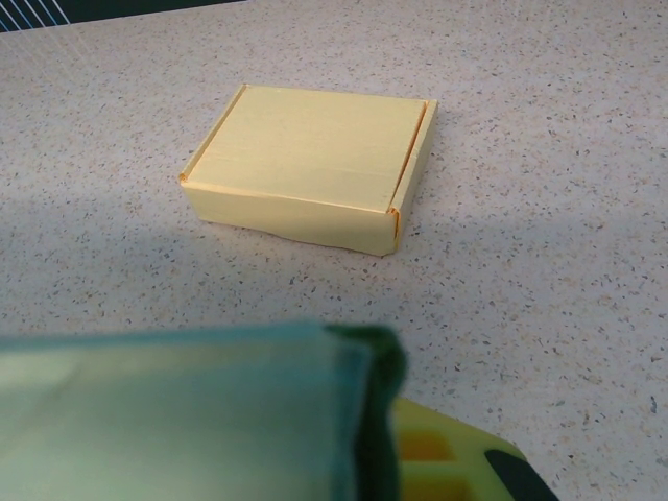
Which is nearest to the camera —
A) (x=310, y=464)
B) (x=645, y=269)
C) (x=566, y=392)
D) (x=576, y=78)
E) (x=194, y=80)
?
(x=310, y=464)

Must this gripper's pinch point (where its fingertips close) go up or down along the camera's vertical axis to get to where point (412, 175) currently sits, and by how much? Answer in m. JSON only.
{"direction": "up", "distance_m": 0.082}

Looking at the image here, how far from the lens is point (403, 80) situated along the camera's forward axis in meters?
0.36

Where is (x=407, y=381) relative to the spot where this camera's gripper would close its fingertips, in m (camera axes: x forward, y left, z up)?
(0.128, -0.038, -0.034)

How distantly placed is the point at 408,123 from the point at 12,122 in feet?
1.36

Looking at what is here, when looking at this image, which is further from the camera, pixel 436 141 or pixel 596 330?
pixel 436 141

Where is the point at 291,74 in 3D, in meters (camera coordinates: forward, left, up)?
(0.388, 0.042, 0.171)

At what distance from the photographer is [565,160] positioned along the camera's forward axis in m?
0.28

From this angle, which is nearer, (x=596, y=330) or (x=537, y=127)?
(x=596, y=330)

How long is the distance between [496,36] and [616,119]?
139mm

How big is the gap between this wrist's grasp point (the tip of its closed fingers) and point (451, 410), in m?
0.14

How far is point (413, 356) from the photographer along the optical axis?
0.23m

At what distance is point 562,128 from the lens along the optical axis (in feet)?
0.98

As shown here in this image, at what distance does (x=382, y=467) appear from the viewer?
6.1 cm

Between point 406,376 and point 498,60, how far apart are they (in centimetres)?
28.9

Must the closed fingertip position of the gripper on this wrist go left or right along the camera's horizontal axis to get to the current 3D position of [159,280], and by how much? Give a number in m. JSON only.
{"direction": "left", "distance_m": 0.123}

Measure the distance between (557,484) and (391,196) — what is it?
0.536ft

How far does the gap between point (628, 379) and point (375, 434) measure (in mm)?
197

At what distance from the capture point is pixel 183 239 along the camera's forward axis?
0.30m

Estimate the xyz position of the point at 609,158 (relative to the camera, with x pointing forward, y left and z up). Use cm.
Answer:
(27.9, -18.8, 6.7)

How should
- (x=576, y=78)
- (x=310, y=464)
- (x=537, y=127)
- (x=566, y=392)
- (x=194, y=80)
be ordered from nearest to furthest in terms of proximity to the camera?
1. (x=310, y=464)
2. (x=566, y=392)
3. (x=537, y=127)
4. (x=576, y=78)
5. (x=194, y=80)

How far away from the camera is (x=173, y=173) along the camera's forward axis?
339mm

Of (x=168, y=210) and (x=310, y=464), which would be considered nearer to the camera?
(x=310, y=464)

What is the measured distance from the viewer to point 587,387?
0.672 ft

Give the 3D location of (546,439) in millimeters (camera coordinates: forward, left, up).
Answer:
(196, -102, -90)

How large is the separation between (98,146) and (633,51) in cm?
47.0

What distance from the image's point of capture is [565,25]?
1.195 feet
